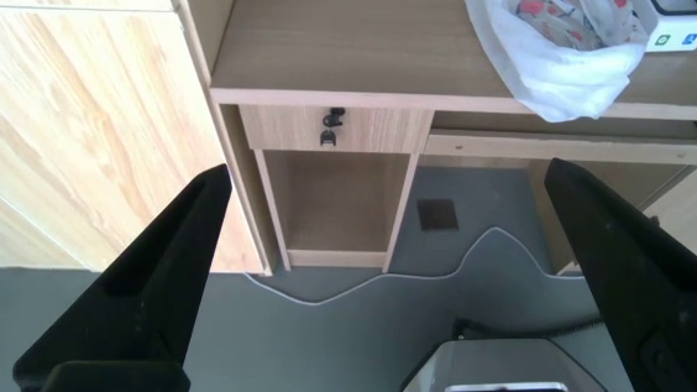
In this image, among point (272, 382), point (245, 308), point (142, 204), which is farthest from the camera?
point (245, 308)

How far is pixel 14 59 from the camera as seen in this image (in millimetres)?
521

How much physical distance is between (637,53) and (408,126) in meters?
0.309

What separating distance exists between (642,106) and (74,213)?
40.62 inches

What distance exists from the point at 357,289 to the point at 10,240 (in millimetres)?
853

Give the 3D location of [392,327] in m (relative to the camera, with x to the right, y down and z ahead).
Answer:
(0.116, 0.352, 1.086)

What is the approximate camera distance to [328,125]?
1.986 ft

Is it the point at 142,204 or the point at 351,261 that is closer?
the point at 142,204

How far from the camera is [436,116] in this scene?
0.666m

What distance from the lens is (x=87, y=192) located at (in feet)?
2.494

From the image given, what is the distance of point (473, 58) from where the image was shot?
0.617 m

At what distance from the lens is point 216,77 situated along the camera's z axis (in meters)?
0.567

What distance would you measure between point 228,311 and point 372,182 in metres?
0.534

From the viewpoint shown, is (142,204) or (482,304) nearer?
(142,204)

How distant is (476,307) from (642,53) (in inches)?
30.74

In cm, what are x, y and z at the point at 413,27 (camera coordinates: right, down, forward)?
(10.5, -27.2, 65.3)

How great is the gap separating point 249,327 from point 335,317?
0.230 metres

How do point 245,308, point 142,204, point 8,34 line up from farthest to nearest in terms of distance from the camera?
point 245,308 → point 142,204 → point 8,34

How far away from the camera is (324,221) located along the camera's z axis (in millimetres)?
1102

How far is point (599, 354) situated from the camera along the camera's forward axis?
107.2 centimetres

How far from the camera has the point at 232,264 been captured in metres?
1.020

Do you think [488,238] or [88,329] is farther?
[488,238]

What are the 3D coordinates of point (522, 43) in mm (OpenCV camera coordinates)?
(231, -202, 537)
